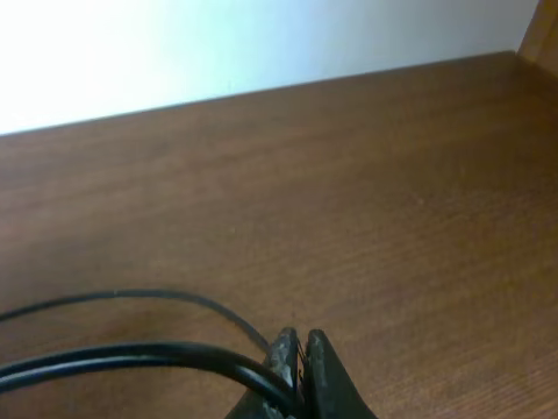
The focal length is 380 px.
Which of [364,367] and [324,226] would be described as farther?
[324,226]

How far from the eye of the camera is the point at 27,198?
0.30 meters

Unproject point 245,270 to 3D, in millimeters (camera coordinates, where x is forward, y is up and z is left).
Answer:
(248, -40, 21)

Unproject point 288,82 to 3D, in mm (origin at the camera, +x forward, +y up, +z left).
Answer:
(414, 139, -12)

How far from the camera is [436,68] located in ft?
1.47

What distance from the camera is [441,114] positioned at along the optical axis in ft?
1.23

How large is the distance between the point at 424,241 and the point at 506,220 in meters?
0.07

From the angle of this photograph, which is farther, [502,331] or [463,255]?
[463,255]

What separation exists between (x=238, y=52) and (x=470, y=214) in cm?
26.2

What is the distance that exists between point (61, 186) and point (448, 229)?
0.30 m

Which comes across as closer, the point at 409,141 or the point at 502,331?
the point at 502,331

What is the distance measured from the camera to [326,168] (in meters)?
0.32

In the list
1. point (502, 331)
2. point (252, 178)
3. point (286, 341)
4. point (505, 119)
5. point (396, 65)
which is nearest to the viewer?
point (286, 341)

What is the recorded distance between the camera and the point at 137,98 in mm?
373

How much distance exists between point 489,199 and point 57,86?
380 millimetres

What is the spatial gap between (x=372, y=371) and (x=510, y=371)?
0.08m

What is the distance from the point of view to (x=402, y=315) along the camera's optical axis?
0.22 metres

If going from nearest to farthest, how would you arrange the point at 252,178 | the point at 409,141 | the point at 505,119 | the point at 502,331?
the point at 502,331 → the point at 252,178 → the point at 409,141 → the point at 505,119

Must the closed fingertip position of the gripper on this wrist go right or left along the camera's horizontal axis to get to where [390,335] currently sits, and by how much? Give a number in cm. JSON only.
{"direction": "right", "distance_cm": 5.8}

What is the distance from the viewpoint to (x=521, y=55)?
475 mm

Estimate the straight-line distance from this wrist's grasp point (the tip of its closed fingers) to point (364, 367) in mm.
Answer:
125

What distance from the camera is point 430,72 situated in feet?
1.44

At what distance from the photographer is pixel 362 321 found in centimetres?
22.0

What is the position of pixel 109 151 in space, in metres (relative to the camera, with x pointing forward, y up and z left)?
(0.336, 0.050, 0.145)

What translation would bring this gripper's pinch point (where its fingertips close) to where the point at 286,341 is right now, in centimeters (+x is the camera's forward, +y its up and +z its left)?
(-1.2, 0.6, 0.5)

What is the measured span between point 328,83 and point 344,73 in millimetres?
26

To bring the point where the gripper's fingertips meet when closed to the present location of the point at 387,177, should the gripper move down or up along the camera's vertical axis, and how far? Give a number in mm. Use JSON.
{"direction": "up", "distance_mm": 61}
